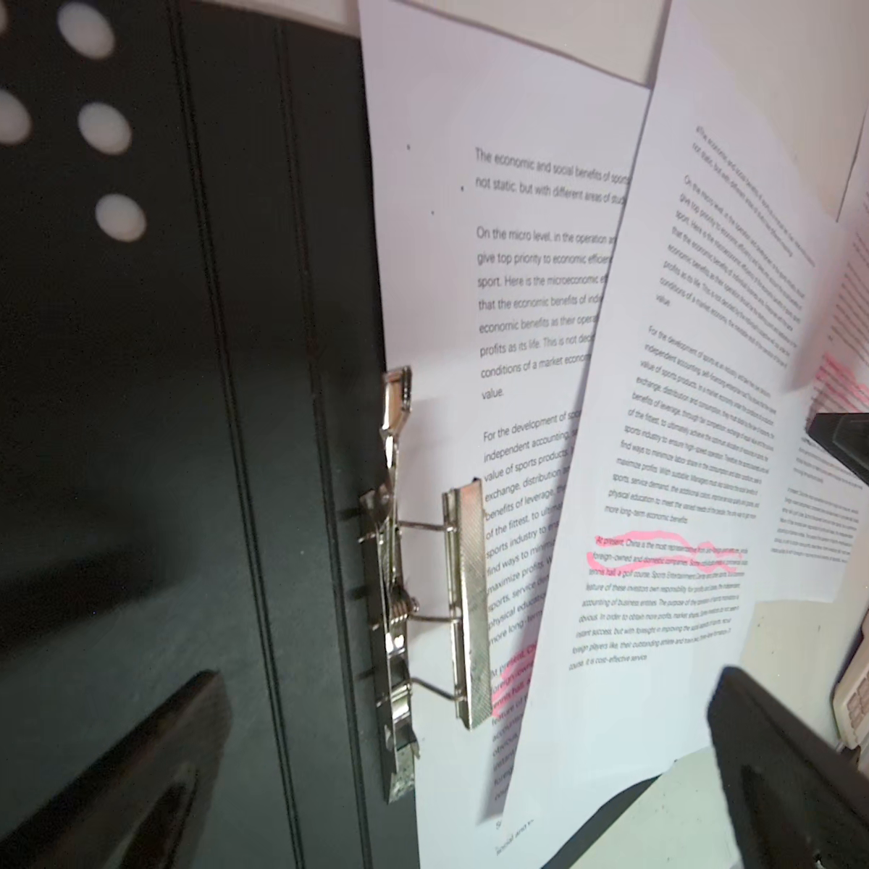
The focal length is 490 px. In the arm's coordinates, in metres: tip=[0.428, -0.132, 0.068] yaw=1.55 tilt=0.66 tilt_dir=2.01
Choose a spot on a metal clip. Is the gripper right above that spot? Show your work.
Metal clip: at (464, 505)
Spot straight below the gripper: (344, 589)
Gap right in the picture ~ 0.023 m
Gap up in the picture ~ 0.025 m
Picture right, in the arm's axes = (cos(yaw), sin(yaw)) = (cos(1.55), sin(1.55)) = (0.021, 1.000)
Picture up, in the arm's axes = (-sin(yaw), cos(yaw)) = (-1.000, 0.021)
Move = gap right * picture right + gap up * picture up = 0.023 * (0.021, 1.000) + 0.025 * (-1.000, 0.021) = (-0.025, 0.024) m
Target = tip + move = (0.428, -0.132) + (-0.025, 0.024) = (0.403, -0.108) m
Length of the move = sqrt((-0.025)**2 + 0.024**2) = 0.035 m
Lined up (within 0.02 m)? 0.035 >= 0.02, so no
